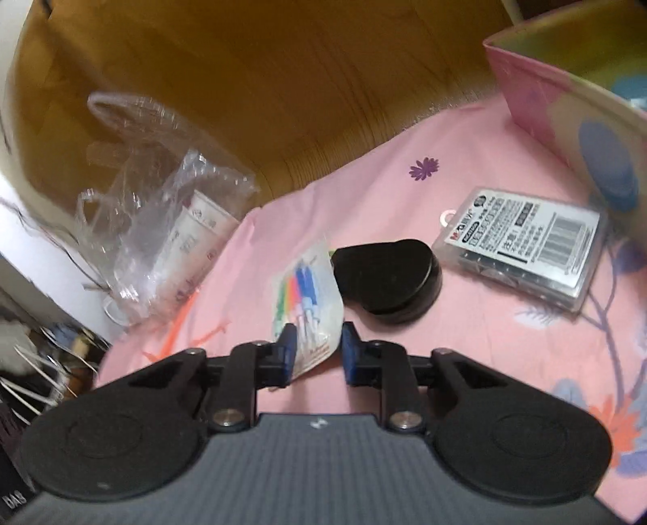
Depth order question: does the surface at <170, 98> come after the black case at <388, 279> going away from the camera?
yes

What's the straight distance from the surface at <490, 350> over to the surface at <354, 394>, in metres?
0.070 metres

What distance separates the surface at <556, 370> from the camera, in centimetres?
8.4 centimetres

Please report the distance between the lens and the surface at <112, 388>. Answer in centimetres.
6.3 centimetres

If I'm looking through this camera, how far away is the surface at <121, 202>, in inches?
13.7 inches

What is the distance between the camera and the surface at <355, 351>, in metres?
0.109 metres

